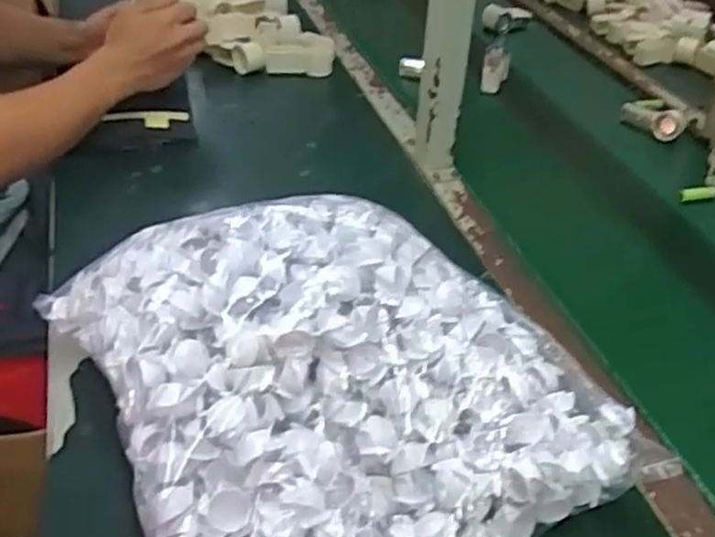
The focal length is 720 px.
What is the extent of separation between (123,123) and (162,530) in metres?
0.595

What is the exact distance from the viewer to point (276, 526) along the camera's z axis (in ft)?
1.358

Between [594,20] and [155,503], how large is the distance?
1.152 m

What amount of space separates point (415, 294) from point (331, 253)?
0.067 meters

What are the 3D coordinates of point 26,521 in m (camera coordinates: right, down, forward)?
(-0.424, 0.327, 0.966)

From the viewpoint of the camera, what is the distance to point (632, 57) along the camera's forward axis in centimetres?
115.7

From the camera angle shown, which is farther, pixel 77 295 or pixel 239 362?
pixel 77 295

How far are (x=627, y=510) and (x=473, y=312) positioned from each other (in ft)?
0.588

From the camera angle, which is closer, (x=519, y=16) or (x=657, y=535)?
(x=657, y=535)

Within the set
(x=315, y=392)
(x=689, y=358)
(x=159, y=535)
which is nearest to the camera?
(x=159, y=535)

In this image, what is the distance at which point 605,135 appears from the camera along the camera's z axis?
1027 millimetres

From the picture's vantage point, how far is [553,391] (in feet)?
1.629

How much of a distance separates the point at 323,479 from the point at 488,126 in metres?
0.738

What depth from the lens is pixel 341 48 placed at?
3.796ft

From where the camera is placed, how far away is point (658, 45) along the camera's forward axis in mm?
1143

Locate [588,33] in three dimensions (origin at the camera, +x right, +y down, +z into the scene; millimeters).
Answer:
(403, -409, 1250)

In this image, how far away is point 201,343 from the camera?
1.568 feet

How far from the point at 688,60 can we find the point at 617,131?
27.3cm

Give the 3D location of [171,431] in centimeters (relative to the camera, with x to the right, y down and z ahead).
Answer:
(-11.4, 10.1, 45.6)

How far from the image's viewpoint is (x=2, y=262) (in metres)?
0.918

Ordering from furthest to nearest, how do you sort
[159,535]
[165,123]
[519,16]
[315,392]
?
[519,16] > [165,123] > [315,392] > [159,535]

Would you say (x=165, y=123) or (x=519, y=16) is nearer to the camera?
(x=165, y=123)

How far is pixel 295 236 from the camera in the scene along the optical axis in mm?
527
